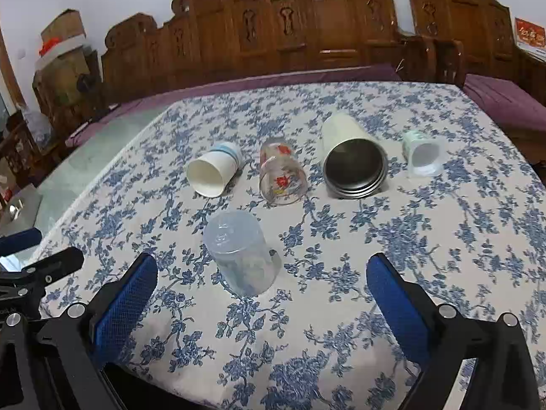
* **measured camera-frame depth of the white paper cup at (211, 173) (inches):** 15
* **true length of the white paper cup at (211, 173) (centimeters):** 10
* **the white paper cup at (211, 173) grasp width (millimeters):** 57
